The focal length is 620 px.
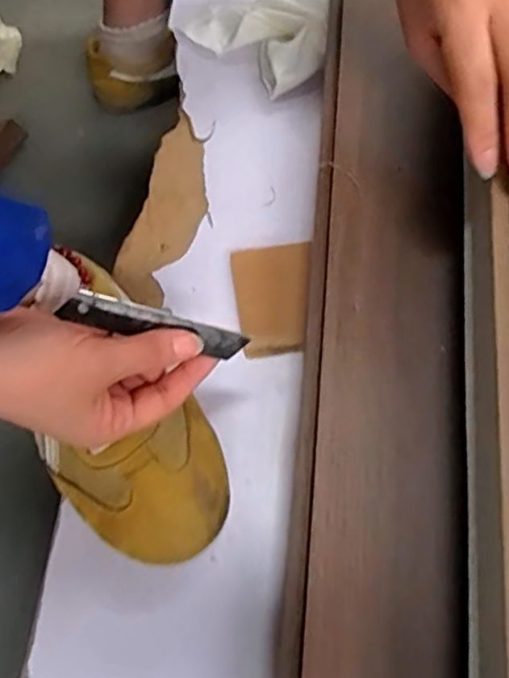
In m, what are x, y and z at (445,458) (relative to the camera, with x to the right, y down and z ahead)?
(0.103, 0.062, 0.350)

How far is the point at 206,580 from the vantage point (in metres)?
0.410

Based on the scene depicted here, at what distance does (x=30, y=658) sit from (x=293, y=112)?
0.428 meters

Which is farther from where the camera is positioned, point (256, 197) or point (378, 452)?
point (256, 197)

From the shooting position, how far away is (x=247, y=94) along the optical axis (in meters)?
0.513

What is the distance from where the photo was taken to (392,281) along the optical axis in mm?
375

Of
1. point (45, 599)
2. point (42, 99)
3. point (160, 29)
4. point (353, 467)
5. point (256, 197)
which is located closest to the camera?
point (353, 467)

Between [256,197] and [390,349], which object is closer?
[390,349]

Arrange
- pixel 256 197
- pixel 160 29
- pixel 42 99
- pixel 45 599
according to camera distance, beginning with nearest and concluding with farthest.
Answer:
1. pixel 45 599
2. pixel 256 197
3. pixel 160 29
4. pixel 42 99

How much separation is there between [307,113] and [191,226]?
0.464 ft

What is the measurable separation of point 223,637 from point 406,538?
5.47 inches

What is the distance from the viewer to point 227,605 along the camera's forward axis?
0.407 m

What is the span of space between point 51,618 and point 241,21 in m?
0.472

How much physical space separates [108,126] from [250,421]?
44.7cm

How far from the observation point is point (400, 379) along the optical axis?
361mm

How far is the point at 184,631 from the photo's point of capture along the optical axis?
403mm

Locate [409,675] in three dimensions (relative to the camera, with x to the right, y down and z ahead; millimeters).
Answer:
(73, 156, 320)

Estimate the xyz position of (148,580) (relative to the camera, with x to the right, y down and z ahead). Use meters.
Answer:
(-0.067, 0.148, 0.411)

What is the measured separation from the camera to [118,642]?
1.312ft

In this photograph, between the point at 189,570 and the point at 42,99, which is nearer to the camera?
the point at 189,570

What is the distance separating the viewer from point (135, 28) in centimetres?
63.1

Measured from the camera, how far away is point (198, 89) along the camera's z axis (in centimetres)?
51.7

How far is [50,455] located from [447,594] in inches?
9.39
